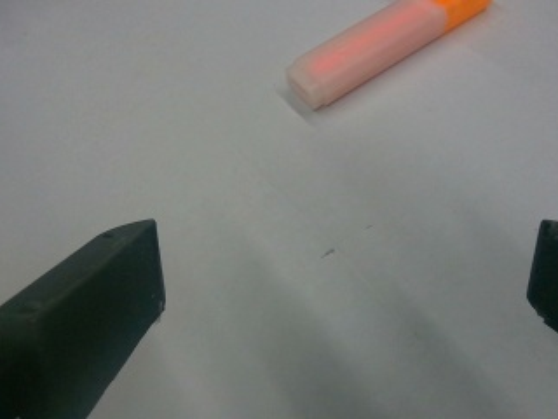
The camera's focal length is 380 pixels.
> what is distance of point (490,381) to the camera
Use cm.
~11.4 centimetres
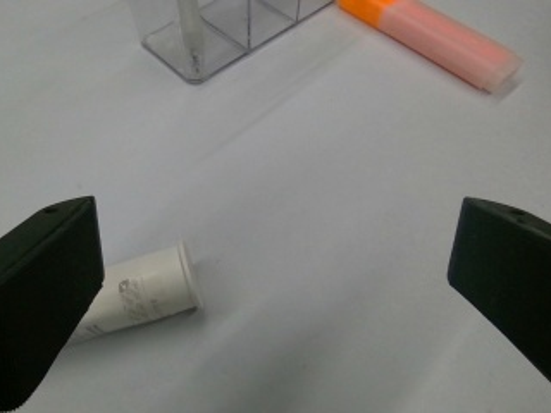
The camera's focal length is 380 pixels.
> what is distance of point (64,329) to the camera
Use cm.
~7.4 centimetres
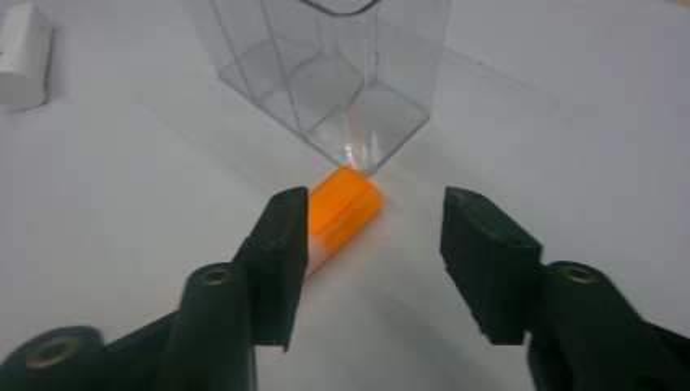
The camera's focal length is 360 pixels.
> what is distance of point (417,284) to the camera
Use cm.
~14.7 centimetres
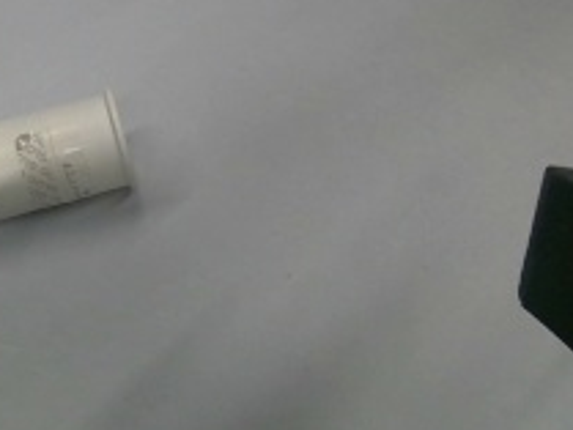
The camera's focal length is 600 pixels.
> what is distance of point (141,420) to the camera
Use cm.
~13.3 centimetres
